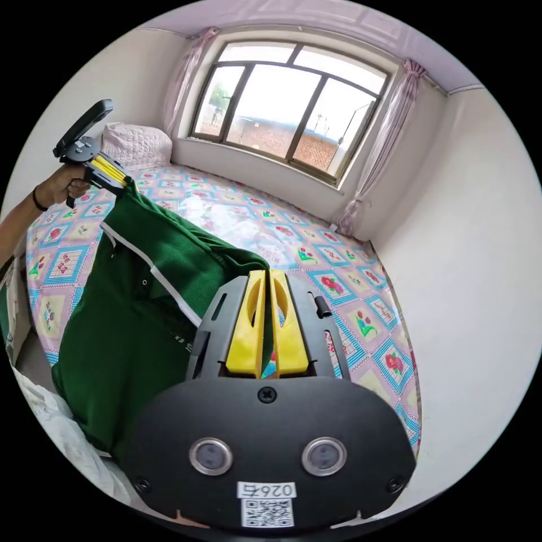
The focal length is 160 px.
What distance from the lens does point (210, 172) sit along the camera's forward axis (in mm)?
2038

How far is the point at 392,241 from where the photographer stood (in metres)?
1.487

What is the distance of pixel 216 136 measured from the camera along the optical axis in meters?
1.849

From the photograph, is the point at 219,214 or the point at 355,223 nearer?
the point at 219,214

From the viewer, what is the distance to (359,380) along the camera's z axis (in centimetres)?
54.6

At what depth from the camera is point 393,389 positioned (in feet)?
1.742

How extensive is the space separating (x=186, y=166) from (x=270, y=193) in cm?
152.5

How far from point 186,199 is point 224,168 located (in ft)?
3.823

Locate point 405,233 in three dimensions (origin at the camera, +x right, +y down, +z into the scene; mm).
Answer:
(1422, -428, 1294)

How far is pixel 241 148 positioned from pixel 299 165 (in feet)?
2.907

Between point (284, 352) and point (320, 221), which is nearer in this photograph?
point (284, 352)

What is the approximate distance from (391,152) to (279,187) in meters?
1.487

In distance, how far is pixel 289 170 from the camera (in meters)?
1.770

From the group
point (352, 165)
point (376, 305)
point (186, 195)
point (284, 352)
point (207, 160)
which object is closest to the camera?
point (284, 352)

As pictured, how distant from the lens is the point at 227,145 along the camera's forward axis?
1881mm

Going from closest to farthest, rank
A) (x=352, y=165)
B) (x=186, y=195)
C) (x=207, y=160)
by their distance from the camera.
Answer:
(x=186, y=195) → (x=352, y=165) → (x=207, y=160)

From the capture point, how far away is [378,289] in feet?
4.013

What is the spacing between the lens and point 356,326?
2.615ft

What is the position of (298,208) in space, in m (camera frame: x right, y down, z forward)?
(0.373, -0.908, 2.064)

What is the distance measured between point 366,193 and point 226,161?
6.290ft

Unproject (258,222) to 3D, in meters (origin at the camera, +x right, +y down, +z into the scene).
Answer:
(-0.112, -0.439, 1.303)

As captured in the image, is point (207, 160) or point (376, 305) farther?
point (207, 160)

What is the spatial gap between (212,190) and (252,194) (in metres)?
0.515
